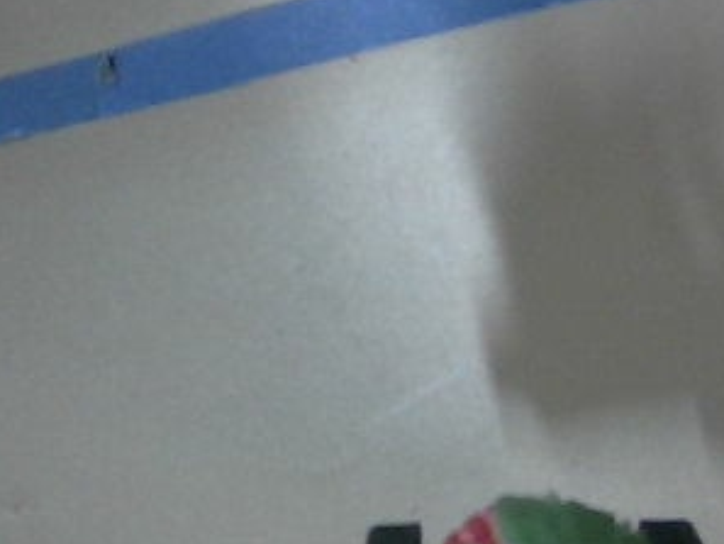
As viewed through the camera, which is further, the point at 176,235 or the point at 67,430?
the point at 67,430

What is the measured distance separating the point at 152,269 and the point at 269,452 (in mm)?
37

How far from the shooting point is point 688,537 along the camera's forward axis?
15.2 centimetres

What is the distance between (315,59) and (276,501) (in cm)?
7.9

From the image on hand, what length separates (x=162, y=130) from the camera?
0.570 feet

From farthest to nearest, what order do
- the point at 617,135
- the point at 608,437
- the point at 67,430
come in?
the point at 67,430
the point at 608,437
the point at 617,135

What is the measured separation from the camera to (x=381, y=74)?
0.524ft

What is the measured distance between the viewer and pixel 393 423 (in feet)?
0.606

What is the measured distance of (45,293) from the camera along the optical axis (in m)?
0.193

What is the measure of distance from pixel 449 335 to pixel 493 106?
0.038 metres

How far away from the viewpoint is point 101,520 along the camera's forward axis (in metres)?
0.211

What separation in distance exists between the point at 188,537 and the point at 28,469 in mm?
32

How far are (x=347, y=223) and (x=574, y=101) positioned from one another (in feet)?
0.130

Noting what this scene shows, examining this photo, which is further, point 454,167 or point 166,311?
point 166,311

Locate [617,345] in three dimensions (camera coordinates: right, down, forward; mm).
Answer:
(38, 11, 168)

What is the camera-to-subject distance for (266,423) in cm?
19.2

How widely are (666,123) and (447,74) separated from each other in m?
0.031

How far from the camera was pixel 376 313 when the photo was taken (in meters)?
0.177

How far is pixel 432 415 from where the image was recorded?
0.182 m

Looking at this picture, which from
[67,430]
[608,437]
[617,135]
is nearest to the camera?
[617,135]

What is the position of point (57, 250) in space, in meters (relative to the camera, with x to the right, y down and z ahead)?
(-0.049, -0.004, 0.189)

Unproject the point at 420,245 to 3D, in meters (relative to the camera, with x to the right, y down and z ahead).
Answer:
(0.009, -0.004, 0.170)
